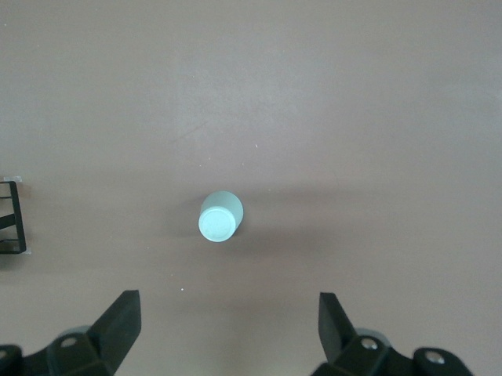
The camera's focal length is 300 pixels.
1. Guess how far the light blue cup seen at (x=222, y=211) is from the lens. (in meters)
roughly 0.454 m
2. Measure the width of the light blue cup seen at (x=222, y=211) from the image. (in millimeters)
roughly 63 mm
